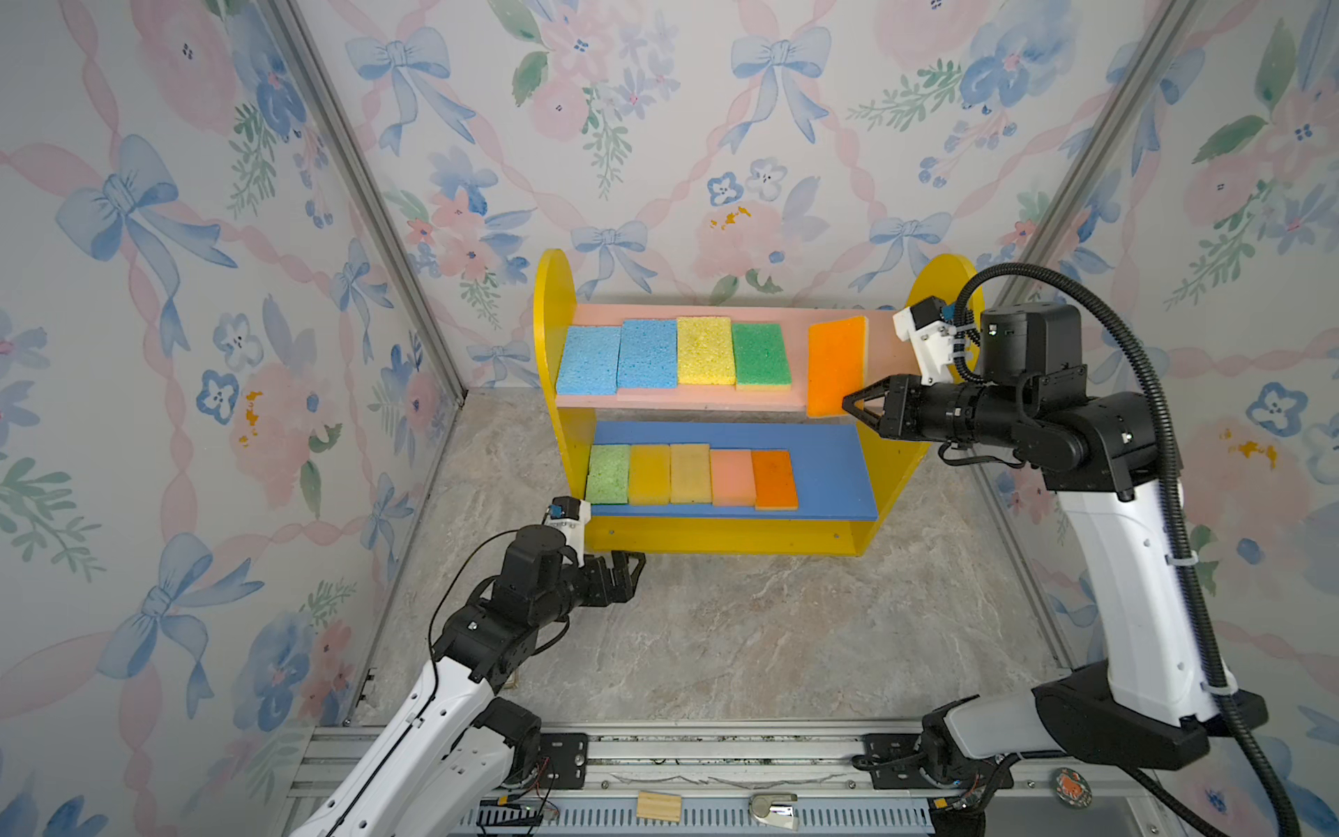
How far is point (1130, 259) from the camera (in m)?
0.798
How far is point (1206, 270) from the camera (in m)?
0.676
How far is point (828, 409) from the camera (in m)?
0.623
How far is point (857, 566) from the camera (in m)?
0.956
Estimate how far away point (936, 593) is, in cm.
92.6
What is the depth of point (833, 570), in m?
0.951
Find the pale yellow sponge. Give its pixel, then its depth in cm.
(690, 463), 89.8 cm
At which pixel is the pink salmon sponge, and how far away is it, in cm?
(734, 477), 87.0 cm
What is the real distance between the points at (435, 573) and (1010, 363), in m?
0.927
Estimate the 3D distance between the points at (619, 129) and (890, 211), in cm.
49.9
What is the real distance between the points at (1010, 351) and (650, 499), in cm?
55.4
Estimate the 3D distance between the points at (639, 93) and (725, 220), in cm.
24.9
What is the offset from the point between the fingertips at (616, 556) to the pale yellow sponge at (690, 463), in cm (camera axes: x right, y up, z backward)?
11.2, 13.5, -12.1
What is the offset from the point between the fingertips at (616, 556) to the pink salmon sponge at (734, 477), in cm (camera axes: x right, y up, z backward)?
18.5, 11.3, -9.2
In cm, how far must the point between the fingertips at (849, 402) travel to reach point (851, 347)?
6.5
